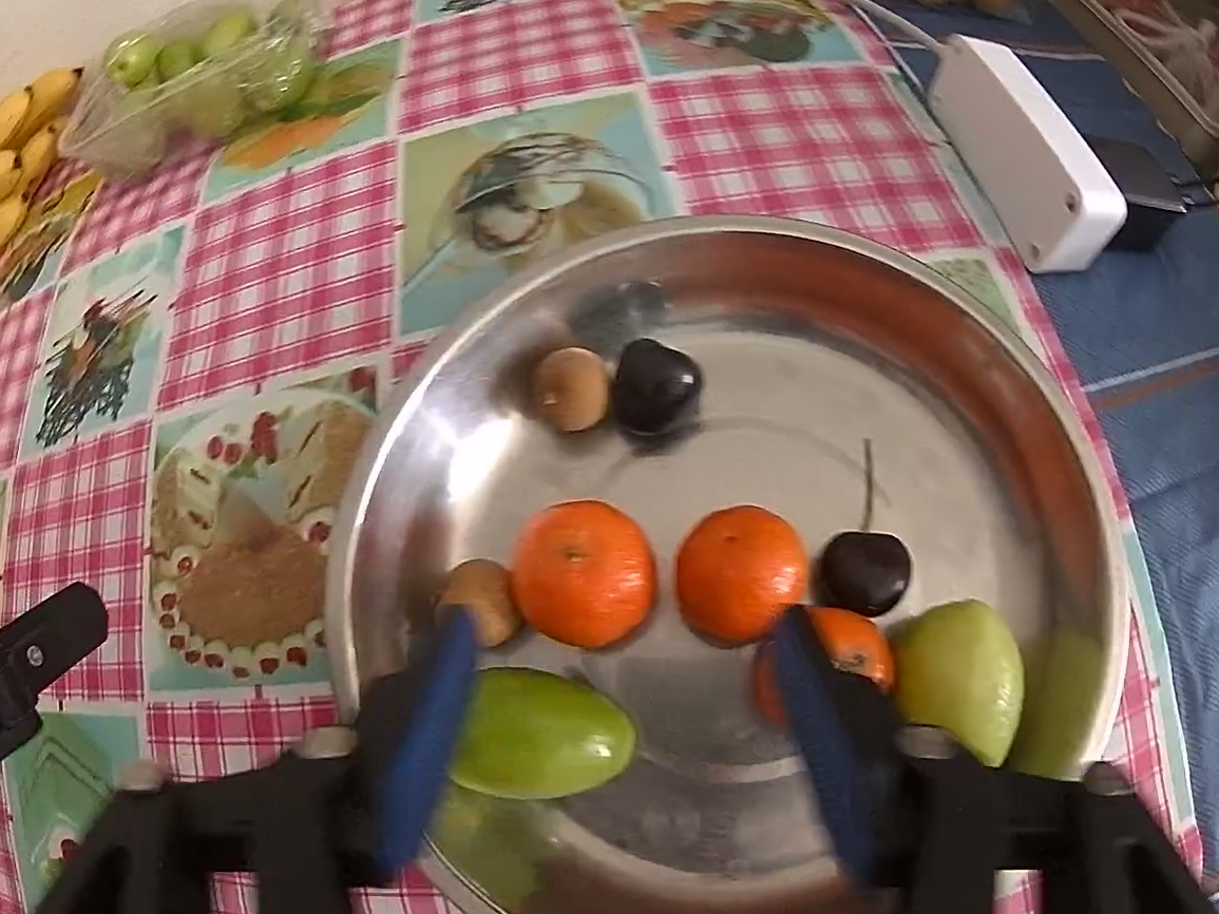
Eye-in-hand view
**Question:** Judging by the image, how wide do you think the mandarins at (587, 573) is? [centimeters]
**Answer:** 4.0 centimeters or so.

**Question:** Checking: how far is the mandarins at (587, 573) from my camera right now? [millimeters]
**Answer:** Estimated at 164 millimeters.

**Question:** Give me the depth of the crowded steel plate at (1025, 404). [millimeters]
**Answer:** The depth is 178 millimeters.

